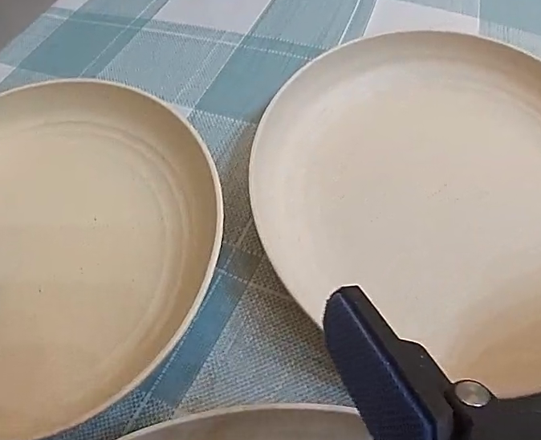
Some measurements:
Please report the distance between the lens and the plates at (42, 239). About 21.5 cm
Along the viewing direction, how far away is the spot at pixel (234, 255)? About 21.1 cm
So how far is the plates at (42, 239) from the spot at pixel (276, 421)? About 14.1 cm
Between the spot at pixel (523, 158) and the spot at pixel (276, 421), what's closest to the camera? The spot at pixel (276, 421)
Is it the spot at pixel (284, 275) or the spot at pixel (93, 1) that's closer to the camera? The spot at pixel (284, 275)
